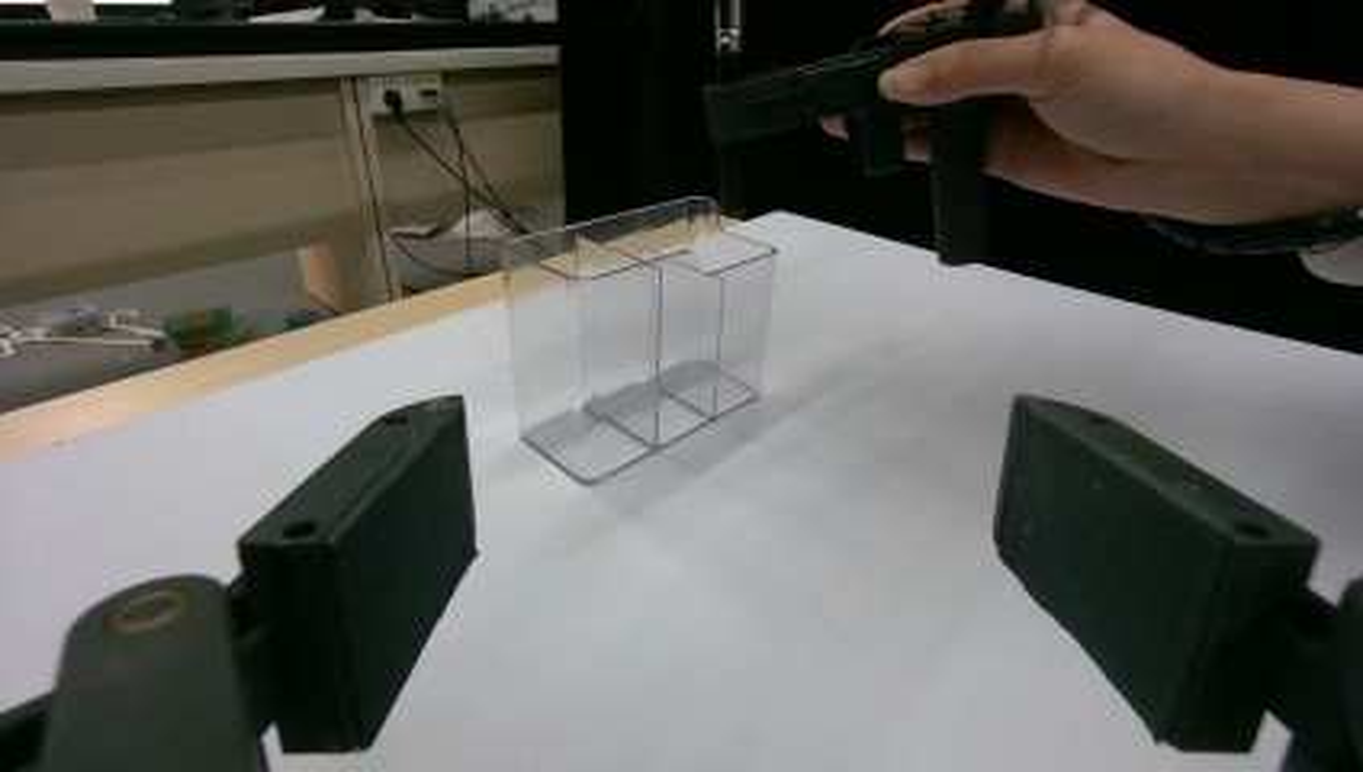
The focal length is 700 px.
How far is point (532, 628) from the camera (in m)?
0.252
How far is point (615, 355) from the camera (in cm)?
29.9
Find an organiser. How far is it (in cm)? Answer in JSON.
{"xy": [638, 284], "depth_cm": 29.1}
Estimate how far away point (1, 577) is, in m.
0.264
